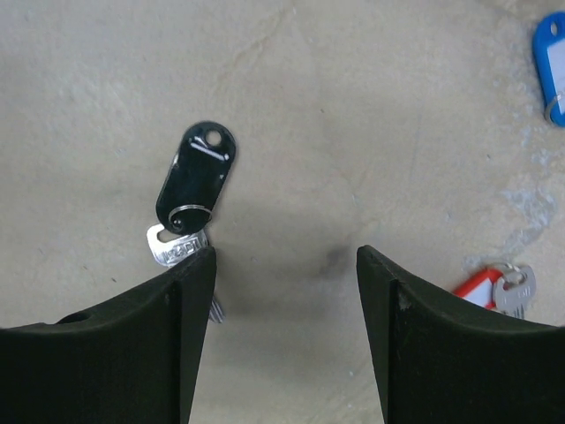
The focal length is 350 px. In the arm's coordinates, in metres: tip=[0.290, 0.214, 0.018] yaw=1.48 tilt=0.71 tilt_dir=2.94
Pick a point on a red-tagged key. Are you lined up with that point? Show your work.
Red-tagged key: at (475, 291)
Spot straight below the gripper: (284, 248)
Error right in the image ≈ 0.095 m
Error up in the image ≈ -0.025 m
Image right, in the arm's axes = (cos(yaw), sin(yaw)) = (cos(1.48), sin(1.48)) = (0.091, 0.996)
Image up, in the arm's axes = (-sin(yaw), cos(yaw)) = (-0.996, 0.091)
Move = error right × image right + error up × image up = 0.095 × (0.091, 0.996) + (-0.025) × (-0.996, 0.091) = (0.034, 0.092) m
Goal = tip + move = (0.290, 0.214) + (0.034, 0.092) = (0.324, 0.306) m
Length of the move = √(0.034² + 0.092²) = 0.098 m
Lined up (within 0.02 m)? 0.098 ≥ 0.02, so no
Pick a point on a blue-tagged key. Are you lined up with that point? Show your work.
Blue-tagged key: at (550, 33)
Spot straight below the gripper: (284, 248)
Error right in the image ≈ 0.112 m
Error up in the image ≈ 0.092 m
Image right, in the arm's axes = (cos(yaw), sin(yaw)) = (cos(1.48), sin(1.48)) = (0.091, 0.996)
Image up, in the arm's axes = (-sin(yaw), cos(yaw)) = (-0.996, 0.091)
Move = error right × image right + error up × image up = 0.112 × (0.091, 0.996) + 0.092 × (-0.996, 0.091) = (-0.081, 0.120) m
Goal = tip + move = (0.290, 0.214) + (-0.081, 0.120) = (0.209, 0.334) m
Length of the move = √((-0.081)² + 0.120²) = 0.145 m
Lined up (within 0.02 m)? 0.145 ≥ 0.02, so no
